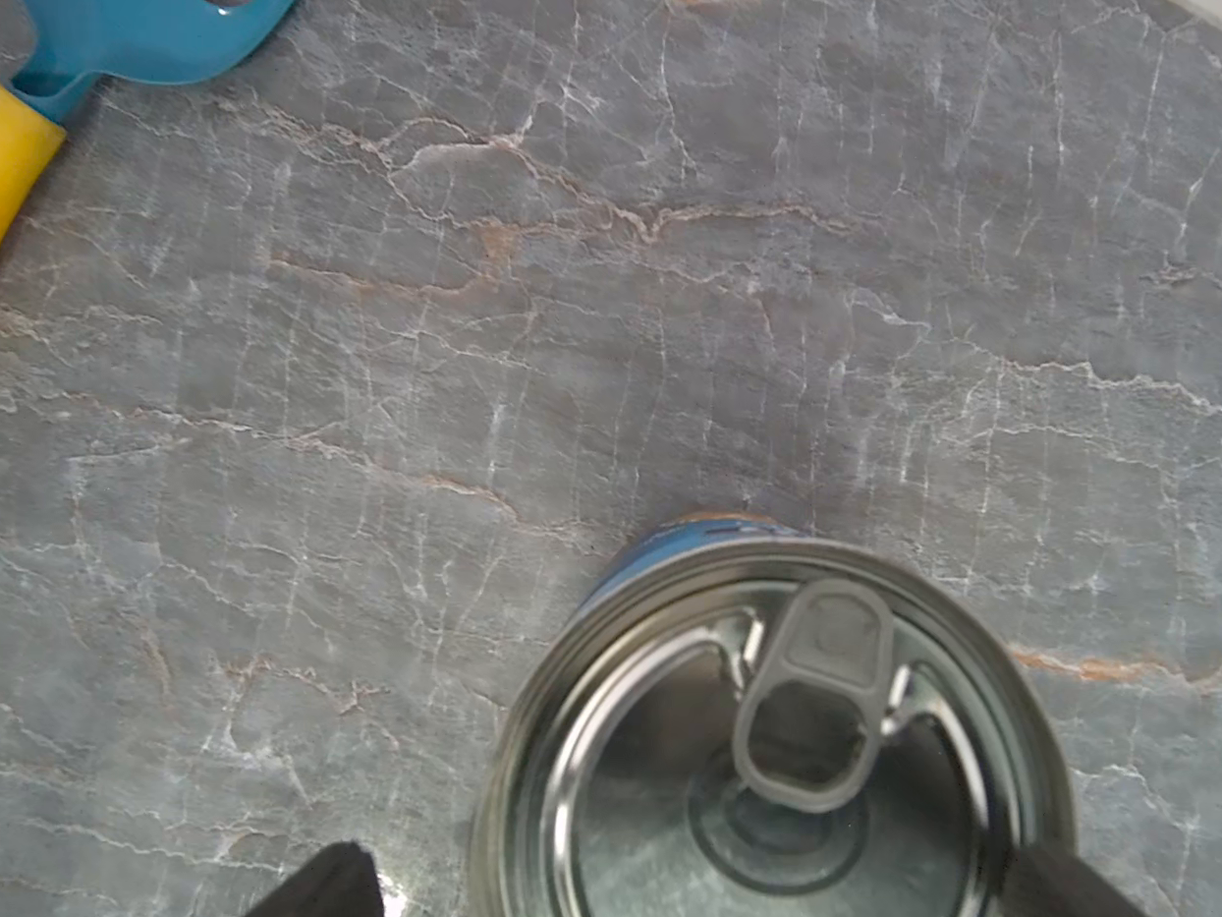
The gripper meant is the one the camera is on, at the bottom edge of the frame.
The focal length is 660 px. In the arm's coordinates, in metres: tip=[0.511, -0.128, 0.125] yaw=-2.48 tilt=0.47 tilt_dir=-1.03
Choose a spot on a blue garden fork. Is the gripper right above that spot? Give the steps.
Blue garden fork: at (119, 13)
Going straight down, the gripper lands at: (681, 876)
Gap right in the picture: about -0.153 m
Gap up in the picture: about 0.181 m
Picture right, in the arm's axes = (cos(yaw), sin(yaw)) = (cos(-2.48), sin(-2.48)) = (-0.789, -0.614)
Picture up, in the arm's axes = (-sin(yaw), cos(yaw)) = (0.614, -0.789)
Move = gap right * picture right + gap up * picture up = -0.153 * (-0.789, -0.614) + 0.181 * (0.614, -0.789) = (0.232, -0.049) m
Goal = tip + move = (0.511, -0.128) + (0.232, -0.049) = (0.743, -0.177) m
Distance to move = sqrt(0.232^2 + (-0.049)^2) = 0.237 m
Lined up (within 0.02 m)? 0.237 >= 0.02, so no
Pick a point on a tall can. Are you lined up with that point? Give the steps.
Tall can: at (781, 771)
Going straight down, the gripper lands at: (681, 876)
Gap right in the picture: about 0.015 m
Gap up in the picture: about 0.014 m
Picture right, in the arm's axes = (cos(yaw), sin(yaw)) = (cos(-2.48), sin(-2.48)) = (-0.789, -0.614)
Picture up, in the arm's axes = (-sin(yaw), cos(yaw)) = (0.614, -0.789)
Move = gap right * picture right + gap up * picture up = 0.015 * (-0.789, -0.614) + 0.014 * (0.614, -0.789) = (-0.003, -0.020) m
Goal = tip + move = (0.511, -0.128) + (-0.003, -0.020) = (0.508, -0.148) m
Distance to move = sqrt((-0.003)^2 + (-0.020)^2) = 0.02022 m
Lined up (within 0.02 m)? 0.02022 >= 0.02, so no
